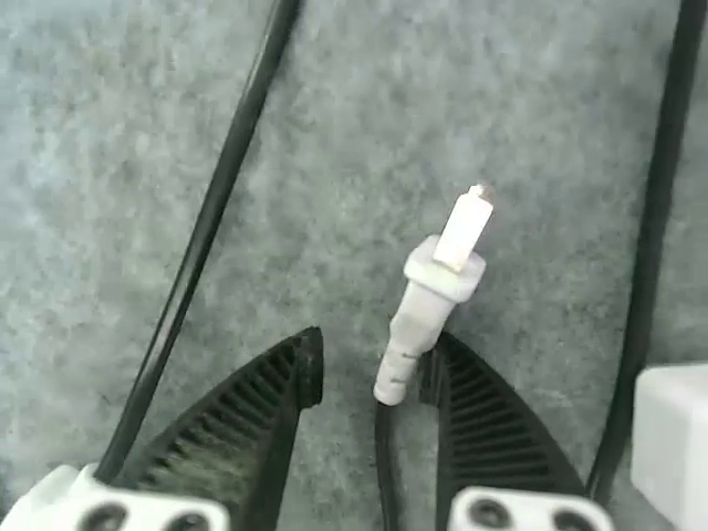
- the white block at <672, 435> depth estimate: 4.0 in
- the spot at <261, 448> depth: 3.7 in
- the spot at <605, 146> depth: 4.3 in
